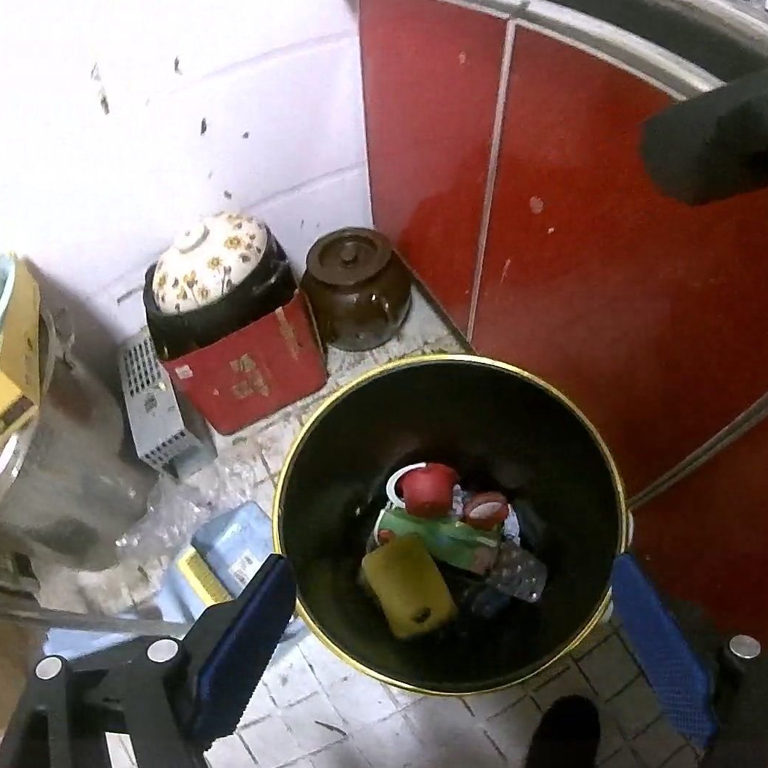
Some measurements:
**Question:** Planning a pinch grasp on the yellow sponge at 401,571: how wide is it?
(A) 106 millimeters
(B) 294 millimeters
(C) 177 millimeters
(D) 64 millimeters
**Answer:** D

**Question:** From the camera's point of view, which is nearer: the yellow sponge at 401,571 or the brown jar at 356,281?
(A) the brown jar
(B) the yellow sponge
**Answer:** B

